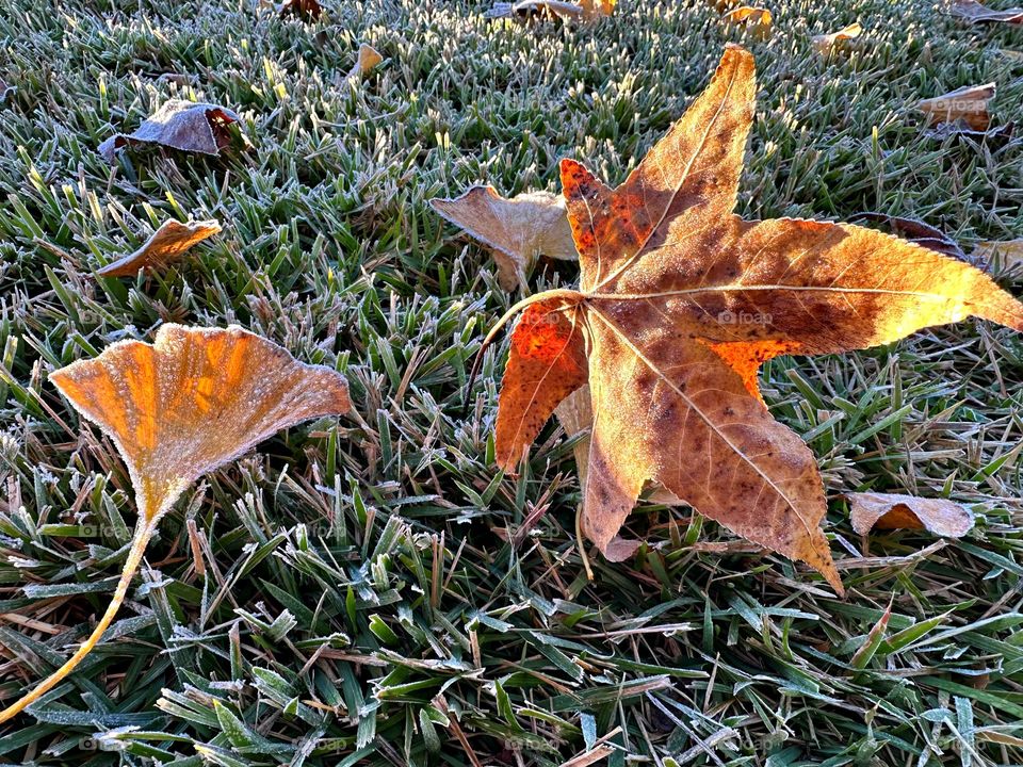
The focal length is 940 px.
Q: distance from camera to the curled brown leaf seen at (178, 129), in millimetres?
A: 386 mm, roughly.
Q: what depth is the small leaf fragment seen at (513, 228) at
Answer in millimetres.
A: I'd say 346 mm.
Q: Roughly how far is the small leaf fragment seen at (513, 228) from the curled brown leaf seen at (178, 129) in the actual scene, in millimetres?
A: Just about 151 mm.
